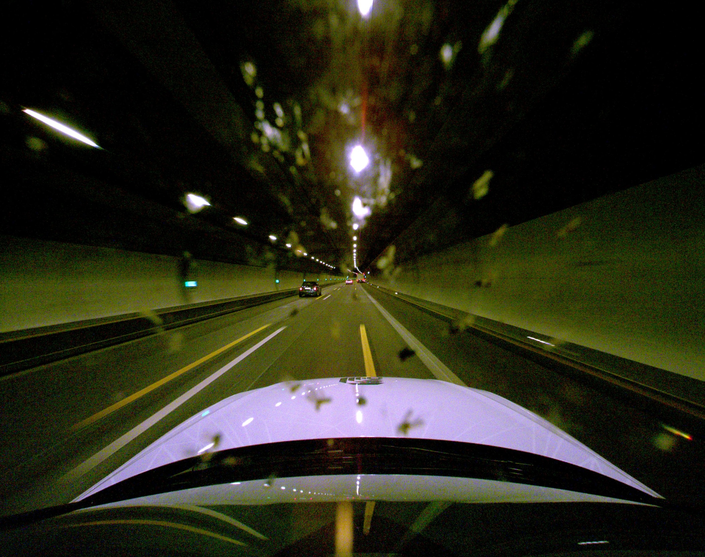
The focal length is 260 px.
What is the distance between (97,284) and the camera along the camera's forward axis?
11.1 m

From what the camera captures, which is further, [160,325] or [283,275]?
[283,275]

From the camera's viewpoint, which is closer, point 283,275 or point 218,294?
point 218,294

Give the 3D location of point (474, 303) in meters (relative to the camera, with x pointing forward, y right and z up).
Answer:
(10.44, 4.63, -1.04)

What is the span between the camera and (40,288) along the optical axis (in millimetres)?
9111

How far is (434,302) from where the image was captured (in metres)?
14.8

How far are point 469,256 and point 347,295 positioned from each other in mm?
14378

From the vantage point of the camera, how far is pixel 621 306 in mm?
4845

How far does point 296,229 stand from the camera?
19.6 meters

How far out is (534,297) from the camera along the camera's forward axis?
717cm

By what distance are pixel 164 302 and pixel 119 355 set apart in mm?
11075

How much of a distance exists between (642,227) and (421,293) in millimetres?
13928

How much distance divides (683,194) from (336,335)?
6846 millimetres

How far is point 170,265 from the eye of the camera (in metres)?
15.5

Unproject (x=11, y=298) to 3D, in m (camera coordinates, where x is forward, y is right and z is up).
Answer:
(8.31, -10.90, -0.67)

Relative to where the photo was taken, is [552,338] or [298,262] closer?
[552,338]

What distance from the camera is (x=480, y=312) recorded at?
970 centimetres

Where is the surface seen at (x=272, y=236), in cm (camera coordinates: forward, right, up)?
(2041, -660, 307)

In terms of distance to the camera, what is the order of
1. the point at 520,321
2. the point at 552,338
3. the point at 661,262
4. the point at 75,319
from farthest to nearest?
the point at 75,319, the point at 520,321, the point at 552,338, the point at 661,262

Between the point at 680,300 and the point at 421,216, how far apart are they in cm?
1106

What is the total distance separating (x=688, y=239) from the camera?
393cm

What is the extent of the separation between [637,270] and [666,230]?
2.54ft

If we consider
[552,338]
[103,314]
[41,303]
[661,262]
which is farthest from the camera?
[103,314]
